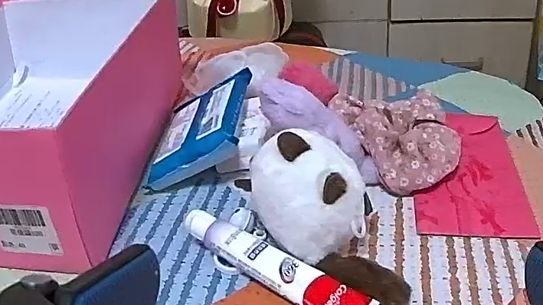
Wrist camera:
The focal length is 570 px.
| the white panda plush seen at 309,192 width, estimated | 6.9 centimeters |
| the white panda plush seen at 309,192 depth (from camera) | 33.6 centimeters |
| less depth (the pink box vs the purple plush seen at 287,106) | The pink box |
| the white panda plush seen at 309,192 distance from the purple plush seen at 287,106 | 7.3 centimeters |
